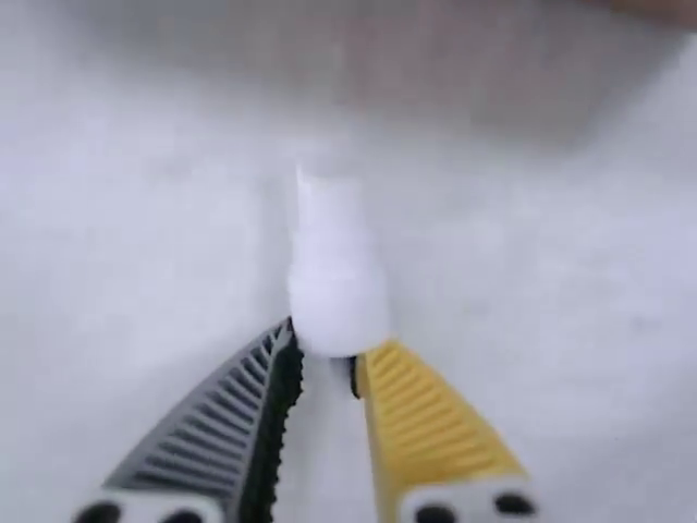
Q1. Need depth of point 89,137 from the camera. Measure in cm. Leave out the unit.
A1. 10.4

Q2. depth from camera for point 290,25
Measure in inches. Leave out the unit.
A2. 4.0

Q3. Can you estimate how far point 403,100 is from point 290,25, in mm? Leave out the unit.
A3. 29

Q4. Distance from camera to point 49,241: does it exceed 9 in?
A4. no

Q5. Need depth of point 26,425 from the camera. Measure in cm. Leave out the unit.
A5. 12.8

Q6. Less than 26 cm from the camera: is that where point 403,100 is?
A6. yes

